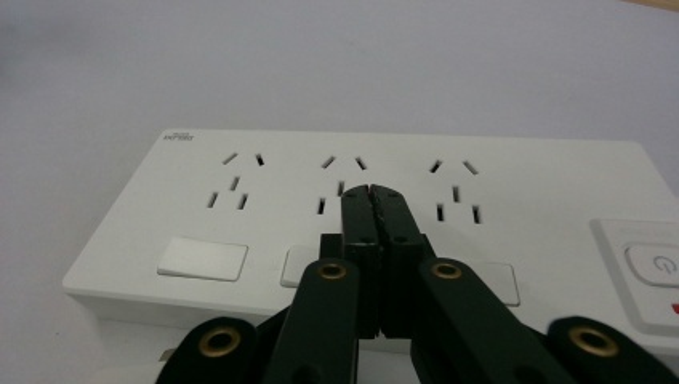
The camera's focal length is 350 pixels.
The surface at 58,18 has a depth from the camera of 33.4 centimetres.
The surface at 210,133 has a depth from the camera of 16.3 centimetres.
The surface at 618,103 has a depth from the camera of 19.5 centimetres.
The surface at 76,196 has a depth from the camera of 17.7 centimetres.
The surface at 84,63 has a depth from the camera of 27.0 centimetres.
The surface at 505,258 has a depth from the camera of 11.1 centimetres.
